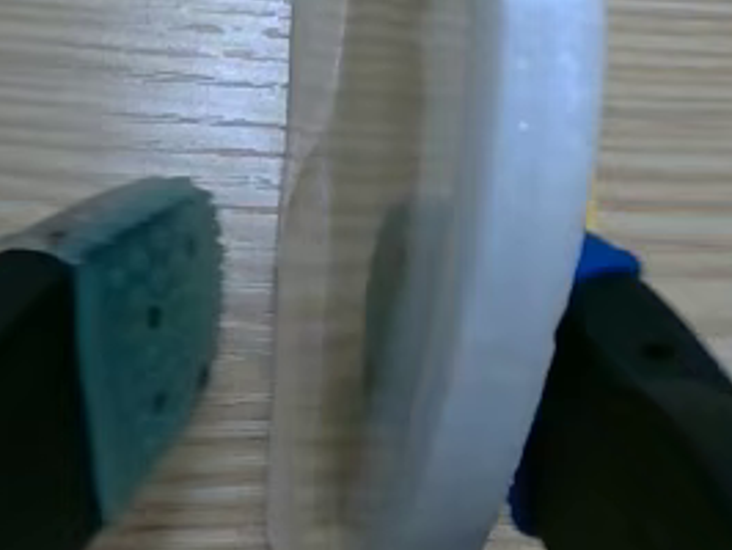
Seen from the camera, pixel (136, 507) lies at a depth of 6.0 inches.
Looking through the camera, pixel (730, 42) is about 6.8 inches away.
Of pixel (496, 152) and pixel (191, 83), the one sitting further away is pixel (191, 83).
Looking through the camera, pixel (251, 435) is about 6.1 inches away.
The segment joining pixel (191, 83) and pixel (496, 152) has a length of 3.8 inches.
